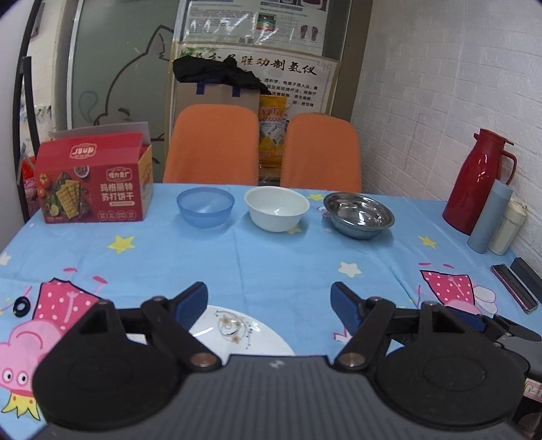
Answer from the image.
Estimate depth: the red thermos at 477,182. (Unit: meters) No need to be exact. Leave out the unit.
0.52
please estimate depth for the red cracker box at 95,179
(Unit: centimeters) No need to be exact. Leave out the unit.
34
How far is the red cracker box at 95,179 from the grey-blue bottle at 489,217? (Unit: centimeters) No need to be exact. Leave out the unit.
82
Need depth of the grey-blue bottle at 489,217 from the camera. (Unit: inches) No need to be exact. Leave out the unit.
18
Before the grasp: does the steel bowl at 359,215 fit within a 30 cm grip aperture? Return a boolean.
True
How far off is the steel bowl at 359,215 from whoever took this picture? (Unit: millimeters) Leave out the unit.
505
